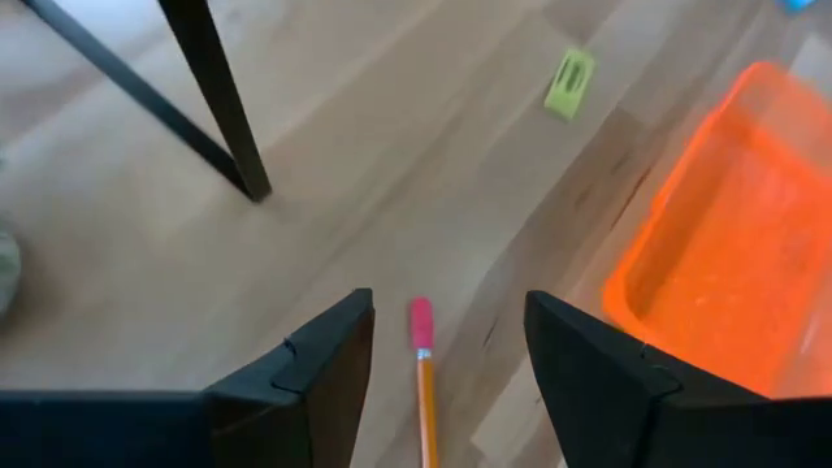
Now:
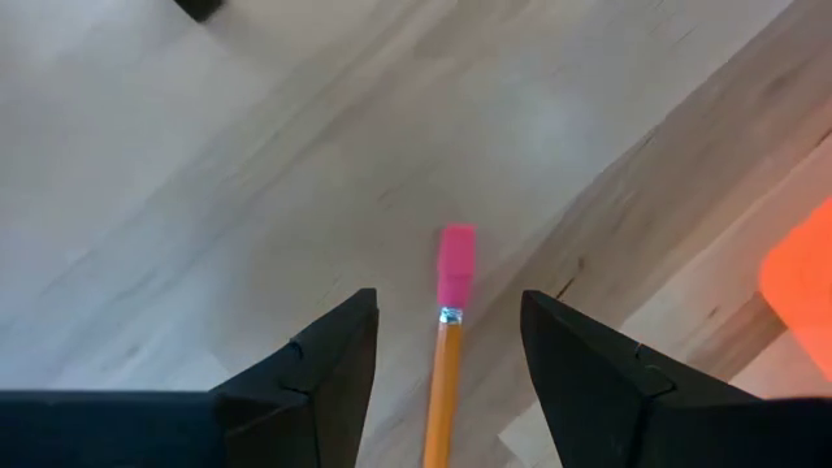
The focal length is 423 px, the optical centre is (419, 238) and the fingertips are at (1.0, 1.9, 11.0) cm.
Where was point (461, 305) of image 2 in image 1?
[430, 346]
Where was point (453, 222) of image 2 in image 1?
[418, 296]
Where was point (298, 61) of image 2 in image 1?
[315, 217]
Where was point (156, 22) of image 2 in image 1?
[229, 208]
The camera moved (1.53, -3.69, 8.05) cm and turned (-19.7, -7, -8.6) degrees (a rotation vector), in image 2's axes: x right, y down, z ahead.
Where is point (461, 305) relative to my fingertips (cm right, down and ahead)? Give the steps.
In image 1: (430, 346)
Lens distortion: small
Corrected for the turn = (430, 346) rotated by (19.7, 7, 8.6) degrees = (476, 203)
Shift in y = 203 - 305 = -102 px
Pixels from centre = 203 - 238 = -35 px
Depth = (focal length × move down - pixels from centre × move ahead) / shift = (423 × (-3.69) - (-35) × 8.05) / (-102) = (-1560.87 - (-281.75)) / (-102) = -1279.12 / (-102) = 12.5 cm
Right of the camera = (x - centre x) × depth / focal length = (461 - 419) × 12.5 / 423 = 1.2 cm
Down from the camera = (y - centre y) × depth / focal length = (305 - 238) × 12.5 / 423 = 2.0 cm
Offset = (right, down, depth) - fingertips = (1.2, 2.0, 12.5) - (1.0, 1.9, 11.0) = (0.2, 0.1, 1.5) cm
If I closed now, would that point be between the fingertips? maybe
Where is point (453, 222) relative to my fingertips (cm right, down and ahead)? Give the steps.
In image 1: (418, 296)
Lens distortion: small
Corrected for the turn = (418, 296) rotated by (19.7, 7, 8.6) degrees = (473, 152)
Shift in y = 152 - 222 = -70 px
Pixels from centre = 152 - 238 = -86 px
Depth = (focal length × move down - pixels from centre × move ahead) / shift = (423 × (-3.69) - (-86) × 8.05) / (-70) = (-1560.87 - (-692.3)) / (-70) = -868.57 / (-70) = 12.4 cm
Right of the camera = (x - centre x) × depth / focal length = (453 - 419) × 12.4 / 423 = 1.0 cm
Down from the camera = (y - centre y) × depth / focal length = (222 - 238) × 12.4 / 423 = -0.5 cm
Offset = (right, down, depth) - fingertips = (1.0, -0.5, 12.4) - (1.0, 1.9, 11.0) = (0.0, -2.4, 1.4) cm
If I closed now, would that point be between the fingertips? no
